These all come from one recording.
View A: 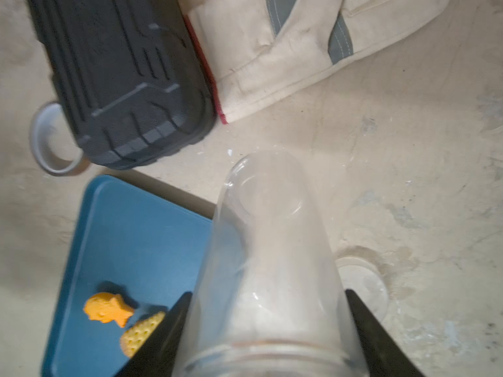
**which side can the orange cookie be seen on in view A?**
left

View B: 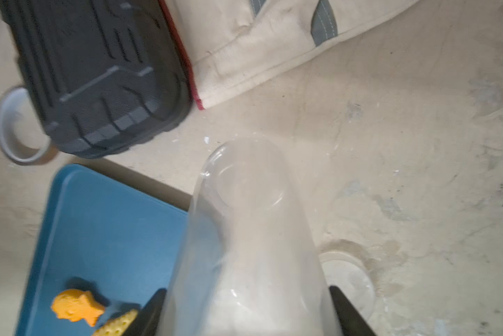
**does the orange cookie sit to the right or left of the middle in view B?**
left

